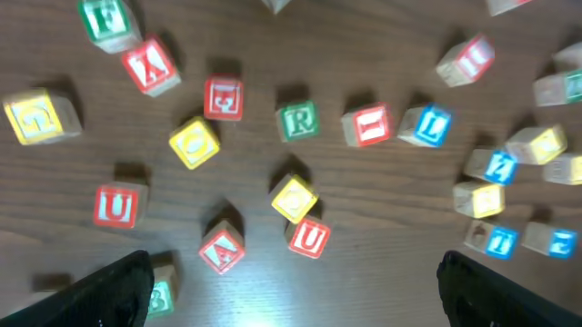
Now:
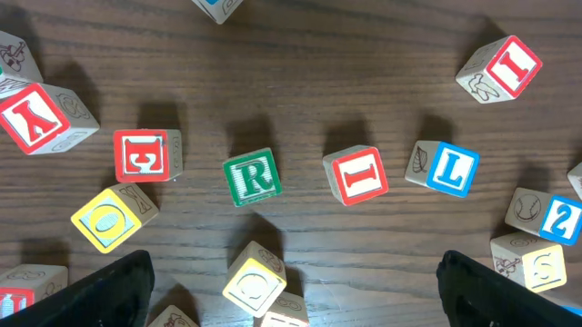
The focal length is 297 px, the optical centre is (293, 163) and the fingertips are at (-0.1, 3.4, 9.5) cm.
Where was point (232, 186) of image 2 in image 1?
[284, 127]
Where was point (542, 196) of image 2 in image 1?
[487, 152]
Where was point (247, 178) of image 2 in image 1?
[295, 122]
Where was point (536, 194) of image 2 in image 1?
[484, 151]
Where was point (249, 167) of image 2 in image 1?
[297, 114]
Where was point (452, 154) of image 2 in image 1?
[432, 116]
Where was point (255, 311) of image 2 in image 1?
[293, 218]
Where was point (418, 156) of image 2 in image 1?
[407, 120]
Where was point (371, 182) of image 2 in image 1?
[378, 130]
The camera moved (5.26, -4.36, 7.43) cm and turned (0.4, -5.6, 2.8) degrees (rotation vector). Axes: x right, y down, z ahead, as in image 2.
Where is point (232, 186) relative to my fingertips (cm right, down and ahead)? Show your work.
Match in image 1: (284, 127)
Lens distortion: small
With the camera's turn undone = (284, 127) rotated by (-0.4, 5.6, -2.8) degrees = (311, 129)
Disparity in x = 311 - 232 = 79 px
Pixels from centre = 311 - 293 = 18 px
Depth = (focal length · move right - pixels from centre · move ahead) / disparity = (297 · 5.26 - 18 · 7.43) / 79 = (1562.22 - 133.74) / 79 = 1428.48 / 79 = 18.1 cm
Right of the camera = (x - centre x) · depth / focal length = (232 - 293) · 18.1 / 297 = -3.7 cm
Down from the camera = (y - centre y) · depth / focal length = (186 - 163) · 18.1 / 297 = 1.4 cm
Offset = (right, down, depth) - fingertips = (-3.7, 1.4, 18.1) - (-0.1, 3.4, 9.5) = (-3.6, -2.0, 8.6) cm
Is that point where the fingertips would close? no
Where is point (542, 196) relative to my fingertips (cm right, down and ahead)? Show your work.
Match in image 1: (487, 152)
Lens distortion: small
With the camera's turn undone = (487, 152) rotated by (-0.4, 5.6, -2.8) degrees = (530, 142)
Disparity in y = 142 - 196 = -54 px
Pixels from centre = 142 - 163 = -21 px
Depth = (focal length · move down - pixels from centre · move ahead) / disparity = (297 · (-4.36) - (-21) · 7.43) / (-54) = (-1294.92 - (-156.03)) / (-54) = -1138.89 / (-54) = 21.1 cm
Right of the camera ≈ 18.0 cm
Down from the camera ≈ 2.3 cm
Offset = (right, down, depth) - fingertips = (18.0, 2.3, 21.1) - (-0.1, 3.4, 9.5) = (18.1, -1.1, 11.6) cm
Is that point where the fingertips would close? no
